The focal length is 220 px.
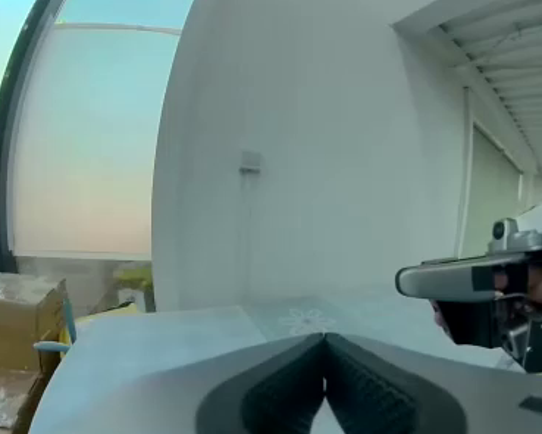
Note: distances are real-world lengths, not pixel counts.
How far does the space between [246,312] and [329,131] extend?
0.892 metres

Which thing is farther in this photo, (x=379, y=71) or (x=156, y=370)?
(x=379, y=71)

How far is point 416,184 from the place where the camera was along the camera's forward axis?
130.2cm

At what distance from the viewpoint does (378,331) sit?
512 millimetres

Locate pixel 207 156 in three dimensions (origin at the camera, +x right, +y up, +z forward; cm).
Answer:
(-25.2, 23.5, 87.5)

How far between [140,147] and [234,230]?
2.178ft

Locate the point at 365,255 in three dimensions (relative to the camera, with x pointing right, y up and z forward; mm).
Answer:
(540, -224, 1191)

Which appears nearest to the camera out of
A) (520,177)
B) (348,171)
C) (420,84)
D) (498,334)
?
(498,334)

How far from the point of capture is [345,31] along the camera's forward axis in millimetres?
1007

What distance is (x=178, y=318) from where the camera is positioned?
1.967 ft

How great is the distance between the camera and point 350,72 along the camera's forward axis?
1.043m

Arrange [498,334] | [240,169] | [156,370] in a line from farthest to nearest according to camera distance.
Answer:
[240,169] > [156,370] > [498,334]

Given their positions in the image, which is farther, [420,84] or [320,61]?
[420,84]

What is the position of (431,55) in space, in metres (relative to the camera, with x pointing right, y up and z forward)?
(1.216, 1.370, 1.273)

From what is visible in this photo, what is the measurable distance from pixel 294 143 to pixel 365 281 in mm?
889

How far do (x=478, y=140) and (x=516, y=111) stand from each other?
32.70 inches

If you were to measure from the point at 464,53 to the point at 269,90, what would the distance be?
200.5 centimetres

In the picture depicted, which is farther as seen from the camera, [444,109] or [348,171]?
[444,109]

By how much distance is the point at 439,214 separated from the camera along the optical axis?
144.2 cm

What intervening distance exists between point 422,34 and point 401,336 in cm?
194.1

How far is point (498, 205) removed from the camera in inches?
91.63

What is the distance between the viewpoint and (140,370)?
1.250 feet

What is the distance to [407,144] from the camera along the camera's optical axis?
123.7 centimetres
